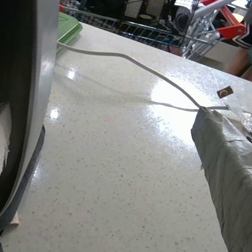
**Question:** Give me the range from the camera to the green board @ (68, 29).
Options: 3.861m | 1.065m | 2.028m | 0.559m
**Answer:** 0.559m

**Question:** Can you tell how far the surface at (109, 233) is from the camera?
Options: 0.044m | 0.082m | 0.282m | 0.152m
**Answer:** 0.282m

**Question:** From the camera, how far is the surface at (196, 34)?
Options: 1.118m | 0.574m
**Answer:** 1.118m

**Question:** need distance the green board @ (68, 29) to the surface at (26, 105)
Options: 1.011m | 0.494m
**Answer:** 0.494m

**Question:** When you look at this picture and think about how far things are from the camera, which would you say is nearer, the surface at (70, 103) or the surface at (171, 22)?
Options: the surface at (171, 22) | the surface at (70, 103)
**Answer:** the surface at (70, 103)

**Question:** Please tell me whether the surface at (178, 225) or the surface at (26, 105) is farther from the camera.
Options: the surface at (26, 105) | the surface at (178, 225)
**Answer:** the surface at (178, 225)

